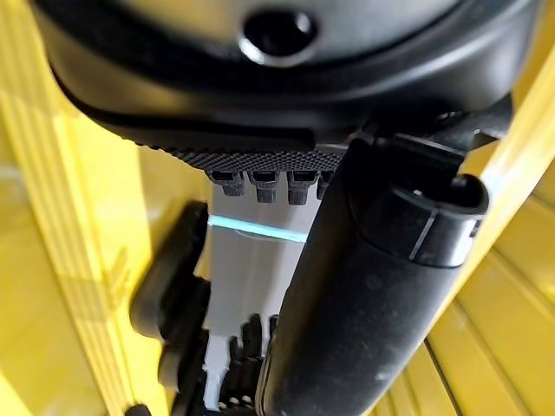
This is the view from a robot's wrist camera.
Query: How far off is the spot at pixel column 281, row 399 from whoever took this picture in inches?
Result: 4
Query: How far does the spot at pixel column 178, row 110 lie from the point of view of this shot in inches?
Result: 3
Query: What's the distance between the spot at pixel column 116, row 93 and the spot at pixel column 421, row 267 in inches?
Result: 3
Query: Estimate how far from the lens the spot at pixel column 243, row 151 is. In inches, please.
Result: 3
